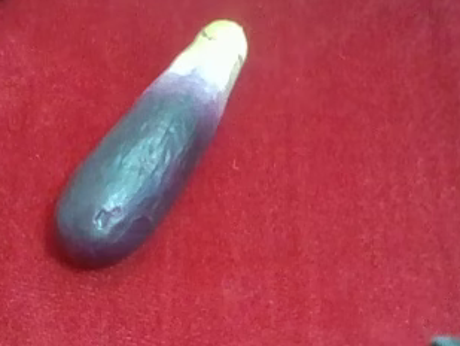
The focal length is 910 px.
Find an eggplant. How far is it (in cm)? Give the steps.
Location: (127, 185)
Edges: (122, 118), (191, 170)
Apparent size = √((191 − 122)² + (170 − 118)²) = 86 px
Physical size ≈ 4.0 cm
Distance = focal length × physical size / apparent size = 910 × 4.0 / 86 = 42.3 cm
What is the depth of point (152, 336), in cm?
39.7
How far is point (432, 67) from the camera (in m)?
0.461
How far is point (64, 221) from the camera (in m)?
0.401
